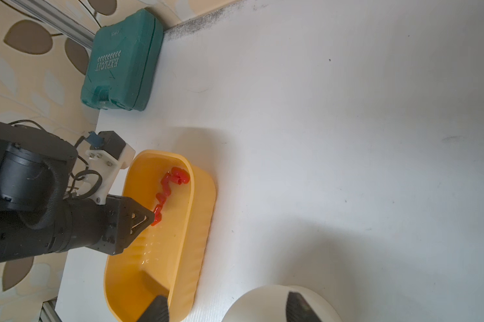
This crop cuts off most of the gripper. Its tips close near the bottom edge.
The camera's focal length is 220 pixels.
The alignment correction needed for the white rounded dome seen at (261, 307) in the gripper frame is 3.0 cm to the right and 7.6 cm down.
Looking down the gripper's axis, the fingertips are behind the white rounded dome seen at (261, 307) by 5.5 cm.
